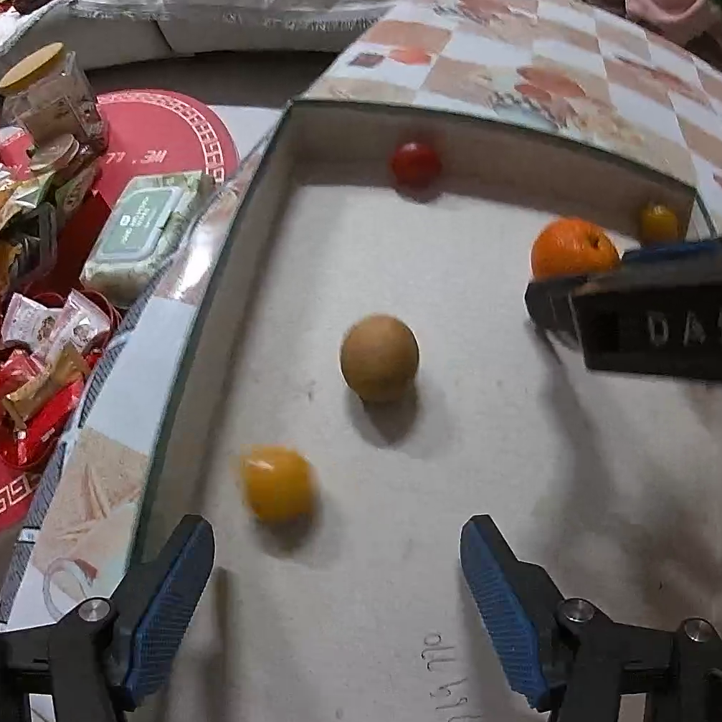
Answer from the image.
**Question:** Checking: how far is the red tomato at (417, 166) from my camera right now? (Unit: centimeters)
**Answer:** 17.2 cm

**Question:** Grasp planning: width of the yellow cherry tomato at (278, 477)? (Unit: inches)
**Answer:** 0.8 in

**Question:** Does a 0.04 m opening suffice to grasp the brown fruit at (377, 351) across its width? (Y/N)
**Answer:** Y

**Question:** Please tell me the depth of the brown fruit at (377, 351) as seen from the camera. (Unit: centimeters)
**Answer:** 12.7 cm

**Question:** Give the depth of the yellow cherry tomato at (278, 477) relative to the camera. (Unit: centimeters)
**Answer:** 12.3 cm

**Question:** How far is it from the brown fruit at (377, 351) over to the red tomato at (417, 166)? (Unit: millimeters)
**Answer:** 103 mm

